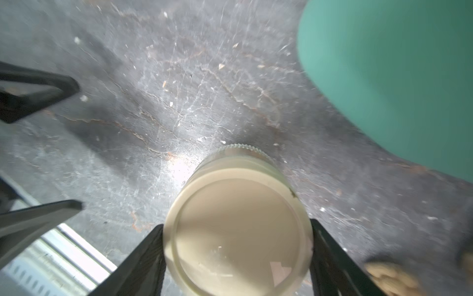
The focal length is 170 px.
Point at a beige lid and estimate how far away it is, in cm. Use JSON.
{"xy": [239, 230], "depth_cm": 8.8}
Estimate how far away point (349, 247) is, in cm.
19.2
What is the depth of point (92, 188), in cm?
21.2
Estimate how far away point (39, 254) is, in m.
0.235
